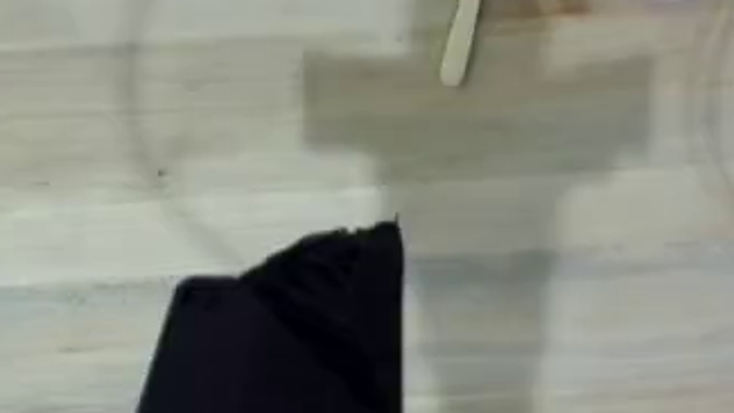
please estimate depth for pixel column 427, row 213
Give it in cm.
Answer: Depth: 48.0 cm.
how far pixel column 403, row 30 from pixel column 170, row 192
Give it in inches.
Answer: Just about 6.4 in.
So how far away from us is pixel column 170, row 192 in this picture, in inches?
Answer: Looks like 18.9 in.
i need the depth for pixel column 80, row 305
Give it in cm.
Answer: That's 49.8 cm.
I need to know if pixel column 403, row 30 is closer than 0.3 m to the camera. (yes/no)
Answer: no
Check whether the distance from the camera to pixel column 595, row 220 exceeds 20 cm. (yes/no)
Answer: yes
